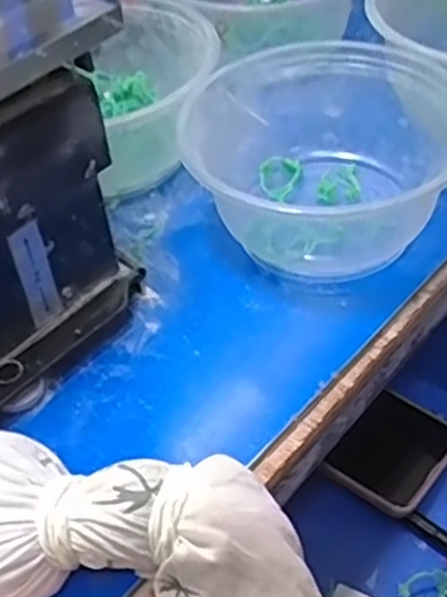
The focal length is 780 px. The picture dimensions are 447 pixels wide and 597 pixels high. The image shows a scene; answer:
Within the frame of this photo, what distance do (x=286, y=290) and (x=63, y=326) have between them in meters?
0.105

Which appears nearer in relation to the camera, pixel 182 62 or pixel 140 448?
pixel 140 448

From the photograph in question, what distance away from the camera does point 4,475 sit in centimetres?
26.5

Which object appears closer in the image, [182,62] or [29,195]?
[29,195]

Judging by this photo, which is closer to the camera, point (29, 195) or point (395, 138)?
point (29, 195)

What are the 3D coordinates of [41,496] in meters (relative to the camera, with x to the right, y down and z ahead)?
(-0.062, 0.067, 0.263)

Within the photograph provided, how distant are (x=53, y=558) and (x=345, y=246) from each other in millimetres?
206

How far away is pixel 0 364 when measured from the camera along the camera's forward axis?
0.340 m

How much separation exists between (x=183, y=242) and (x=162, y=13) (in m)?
0.141

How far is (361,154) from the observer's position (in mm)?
433

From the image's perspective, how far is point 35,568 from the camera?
25.8 centimetres

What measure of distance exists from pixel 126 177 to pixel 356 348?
6.49 inches

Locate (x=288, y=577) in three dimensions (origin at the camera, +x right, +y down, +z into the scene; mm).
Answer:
(23, 97, 264)

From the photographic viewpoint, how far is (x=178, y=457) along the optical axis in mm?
316

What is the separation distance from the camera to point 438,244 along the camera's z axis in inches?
15.45

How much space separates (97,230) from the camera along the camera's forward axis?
35.6 centimetres

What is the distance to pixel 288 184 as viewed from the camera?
417mm

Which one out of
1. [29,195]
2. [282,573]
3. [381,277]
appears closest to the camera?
[282,573]

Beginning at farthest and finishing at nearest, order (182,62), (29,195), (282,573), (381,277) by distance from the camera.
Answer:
(182,62), (381,277), (29,195), (282,573)

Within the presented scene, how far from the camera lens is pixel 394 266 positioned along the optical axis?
0.385m

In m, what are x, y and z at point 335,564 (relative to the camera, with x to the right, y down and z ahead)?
(0.062, 0.147, 0.419)

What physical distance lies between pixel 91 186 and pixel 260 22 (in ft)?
0.755

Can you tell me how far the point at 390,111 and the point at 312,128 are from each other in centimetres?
4.3
